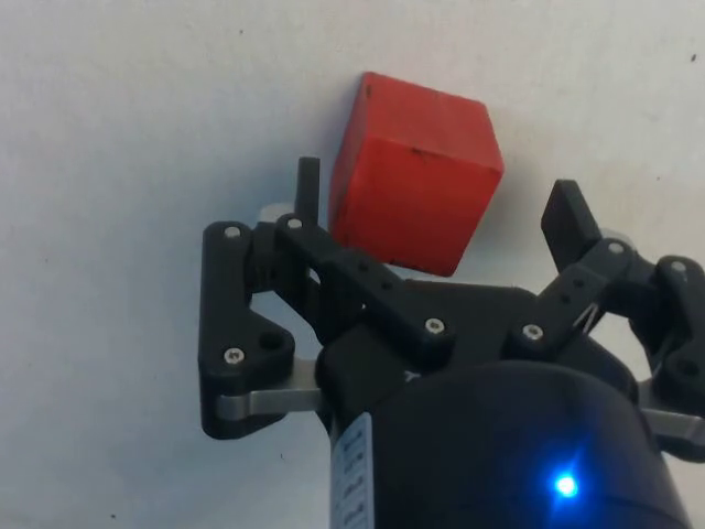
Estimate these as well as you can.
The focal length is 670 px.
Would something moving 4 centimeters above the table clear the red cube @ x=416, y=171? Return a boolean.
false

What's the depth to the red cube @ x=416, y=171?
22.0 centimeters

